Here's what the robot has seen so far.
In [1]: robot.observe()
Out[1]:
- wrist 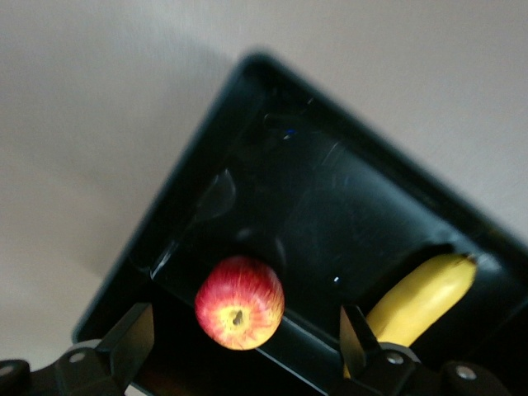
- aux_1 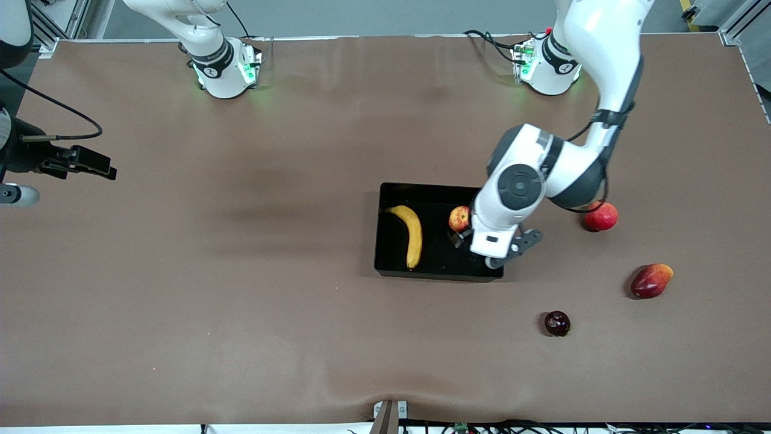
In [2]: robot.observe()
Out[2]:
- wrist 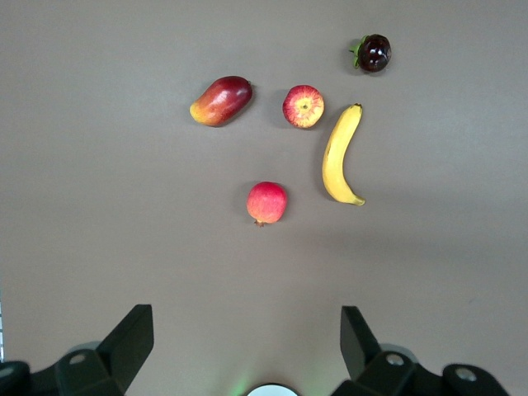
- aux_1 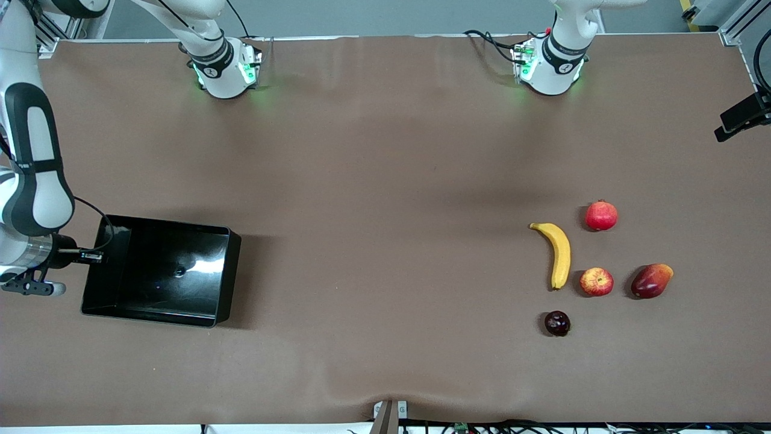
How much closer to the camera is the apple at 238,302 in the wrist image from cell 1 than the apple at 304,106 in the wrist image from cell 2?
30.8 centimetres.

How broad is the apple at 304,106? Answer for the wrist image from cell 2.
6.9 centimetres.

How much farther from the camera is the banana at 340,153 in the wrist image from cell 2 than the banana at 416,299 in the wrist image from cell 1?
32.5 centimetres.

